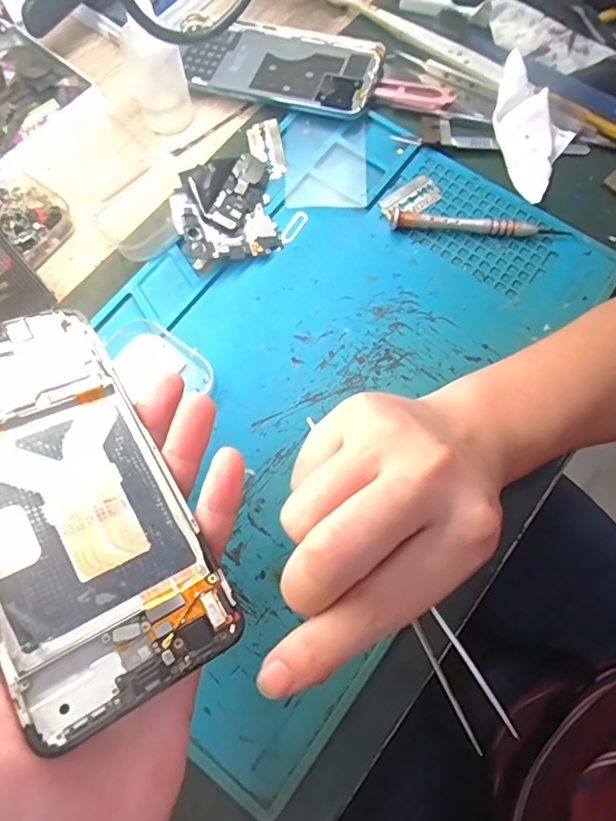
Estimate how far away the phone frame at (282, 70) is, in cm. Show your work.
Opposite edges: (181, 49), (375, 83)
Physical size across the line of sight ≈ 14.3 cm
Size in pixels = √((375 - 181)² + (83 - 49)²) = 197 px
Focal length ≈ 520 px
Depth = focal length × physical size / size in pixels = 520 × 14.3 / 197 = 37.7 cm
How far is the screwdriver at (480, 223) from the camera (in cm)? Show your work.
Opposite edges: (390, 218), (569, 232)
Physical size across the line of sight ≈ 11.6 cm
Size in pixels = √((569 - 390)² + (232 - 218)²) = 180 px
Depth = focal length × physical size / size in pixels = 520 × 11.6 / 180 = 33.5 cm
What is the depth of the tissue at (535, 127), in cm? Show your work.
Opposite edges: (515, 48), (538, 203)
Physical size across the line of sight ≈ 11.0 cm
Size in pixels = √((538 - 515)² + (203 - 48)²) = 157 px
Depth = focal length × physical size / size in pixels = 520 × 11.0 / 157 = 36.4 cm
